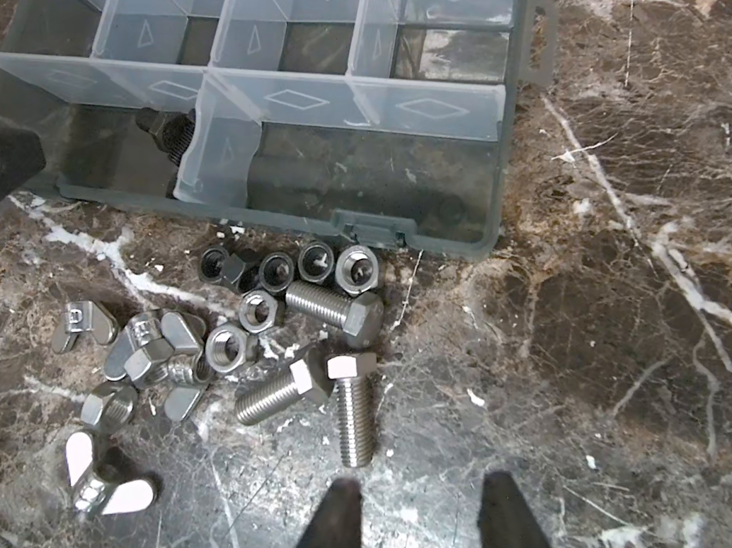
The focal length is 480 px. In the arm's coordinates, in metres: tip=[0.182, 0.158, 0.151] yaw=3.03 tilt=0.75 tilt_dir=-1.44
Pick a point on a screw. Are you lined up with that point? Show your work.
Screw: pixel (354, 314)
Going straight down, the gripper lands at: (481, 418)
Gap right in the image ≈ -0.056 m
Gap up in the image ≈ 0.046 m
Image right, in the arm's axes = (cos(yaw), sin(yaw)) = (cos(3.03), sin(3.03)) = (-0.994, 0.111)
Image up, in the arm's axes = (-sin(yaw), cos(yaw)) = (-0.111, -0.994)
Move = gap right · image right + gap up · image up = -0.056 · (-0.994, 0.111) + 0.046 · (-0.111, -0.994) = (0.051, -0.052) m
Goal = tip + move = (0.182, 0.158) + (0.051, -0.052) = (0.233, 0.106) m
Length of the move = √(0.051² + (-0.052)²) = 0.073 m
Lined up (within 0.02 m)? 0.073 ≥ 0.02, so no
